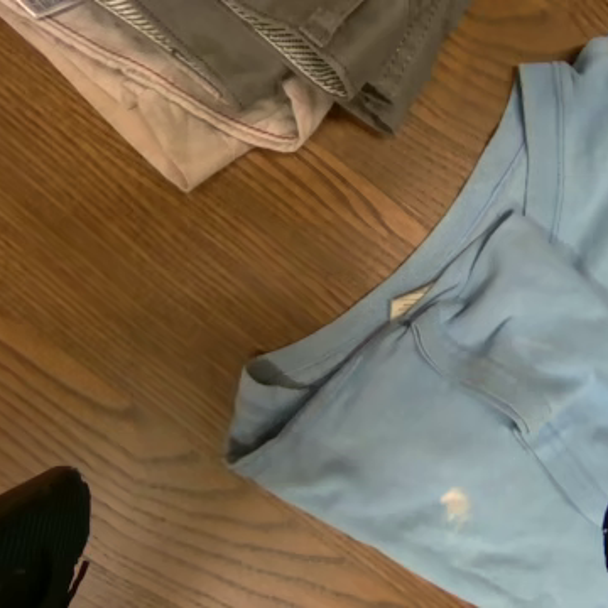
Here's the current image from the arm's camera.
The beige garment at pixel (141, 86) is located 22 centimetres from the end effector's fingertips.
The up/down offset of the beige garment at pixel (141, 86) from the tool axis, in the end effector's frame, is 5 centimetres up.
